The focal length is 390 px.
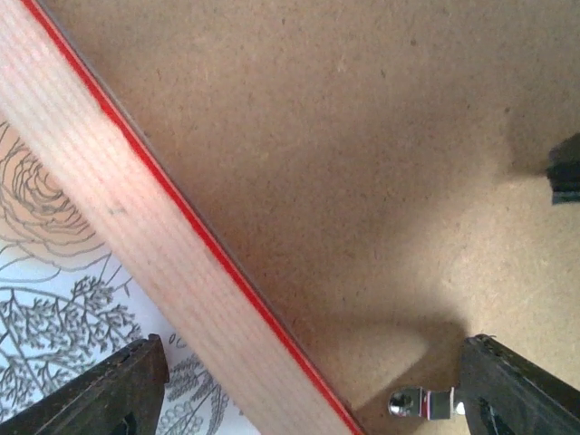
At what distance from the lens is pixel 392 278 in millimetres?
92

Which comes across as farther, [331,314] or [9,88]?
[331,314]

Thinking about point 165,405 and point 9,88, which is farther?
point 165,405

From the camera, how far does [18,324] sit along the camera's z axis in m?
0.097

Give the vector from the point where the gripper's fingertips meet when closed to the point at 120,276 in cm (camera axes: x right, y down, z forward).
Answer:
(-4.6, -2.0, 0.2)

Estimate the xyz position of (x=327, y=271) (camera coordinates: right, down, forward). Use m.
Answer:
(0.009, 0.012, 0.091)

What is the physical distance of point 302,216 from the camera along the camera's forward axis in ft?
0.291

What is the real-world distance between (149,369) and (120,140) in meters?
0.050

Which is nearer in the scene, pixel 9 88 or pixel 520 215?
pixel 9 88

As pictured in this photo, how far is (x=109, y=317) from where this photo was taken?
0.098 m

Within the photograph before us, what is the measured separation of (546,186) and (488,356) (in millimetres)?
44

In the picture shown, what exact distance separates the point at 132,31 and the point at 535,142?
0.305ft

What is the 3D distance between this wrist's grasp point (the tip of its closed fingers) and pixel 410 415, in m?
0.029

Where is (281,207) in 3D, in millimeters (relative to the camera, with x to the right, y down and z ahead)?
(-2, -2, 88)

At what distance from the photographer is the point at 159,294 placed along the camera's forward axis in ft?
0.255

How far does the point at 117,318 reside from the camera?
0.323 ft

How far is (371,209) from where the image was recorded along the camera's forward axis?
9.0cm

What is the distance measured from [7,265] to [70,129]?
0.146ft

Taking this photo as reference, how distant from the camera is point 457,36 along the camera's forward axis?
8.6cm

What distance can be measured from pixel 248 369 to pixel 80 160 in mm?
52

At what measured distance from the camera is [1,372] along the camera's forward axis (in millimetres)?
98

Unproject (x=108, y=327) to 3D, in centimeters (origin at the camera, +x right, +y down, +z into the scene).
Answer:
(-4.5, 2.7, 9.8)

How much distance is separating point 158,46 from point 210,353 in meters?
0.064

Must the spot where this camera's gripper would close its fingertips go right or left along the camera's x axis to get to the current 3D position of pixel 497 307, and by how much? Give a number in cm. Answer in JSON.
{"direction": "right", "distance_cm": 4.6}
